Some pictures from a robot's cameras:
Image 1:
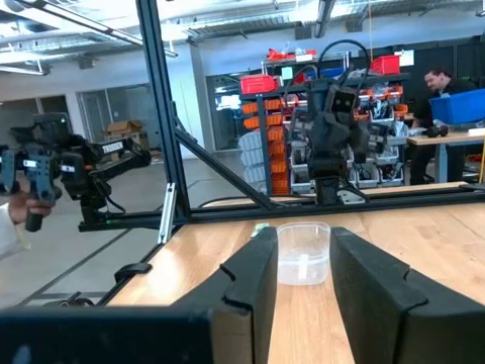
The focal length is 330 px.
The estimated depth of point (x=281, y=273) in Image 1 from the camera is 489mm.
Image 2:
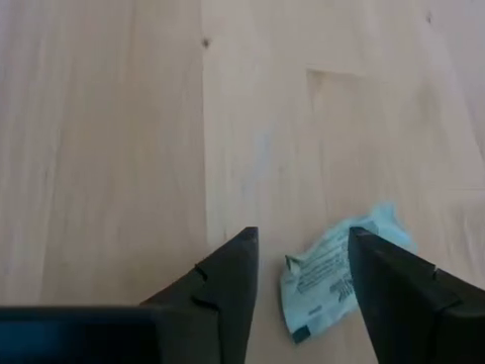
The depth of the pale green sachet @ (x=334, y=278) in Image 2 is 118mm.
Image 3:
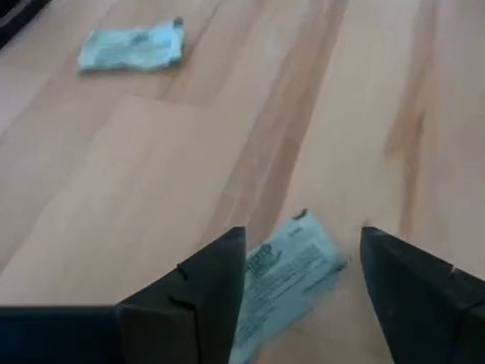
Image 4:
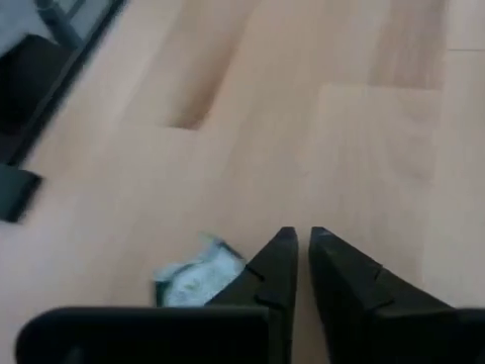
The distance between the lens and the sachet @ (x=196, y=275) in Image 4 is 111mm.
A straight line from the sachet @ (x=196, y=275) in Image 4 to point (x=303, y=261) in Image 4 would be 36mm long.
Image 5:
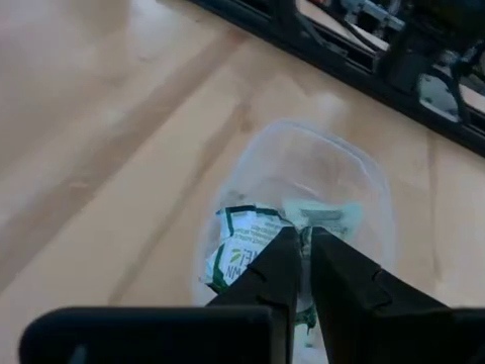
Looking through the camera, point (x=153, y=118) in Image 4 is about 152mm away.
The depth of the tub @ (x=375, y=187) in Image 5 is 277mm.
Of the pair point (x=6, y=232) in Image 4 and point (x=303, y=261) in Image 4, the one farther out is point (x=6, y=232) in Image 4.
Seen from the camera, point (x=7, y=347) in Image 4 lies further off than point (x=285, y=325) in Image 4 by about 67mm.
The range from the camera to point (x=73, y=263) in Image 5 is 173mm.
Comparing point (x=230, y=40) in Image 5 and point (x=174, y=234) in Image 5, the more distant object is point (x=230, y=40) in Image 5.
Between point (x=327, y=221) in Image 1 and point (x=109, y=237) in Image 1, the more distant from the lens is point (x=109, y=237) in Image 1.
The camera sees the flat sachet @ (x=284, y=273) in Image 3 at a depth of 112mm.
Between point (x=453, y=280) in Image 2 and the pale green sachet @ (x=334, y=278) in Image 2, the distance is 56mm.
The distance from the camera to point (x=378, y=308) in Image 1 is 66mm.
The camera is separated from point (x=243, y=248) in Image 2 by 87mm.
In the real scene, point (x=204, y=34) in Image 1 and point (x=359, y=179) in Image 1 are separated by 3968mm, point to point.
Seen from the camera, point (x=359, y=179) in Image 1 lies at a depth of 2281mm.
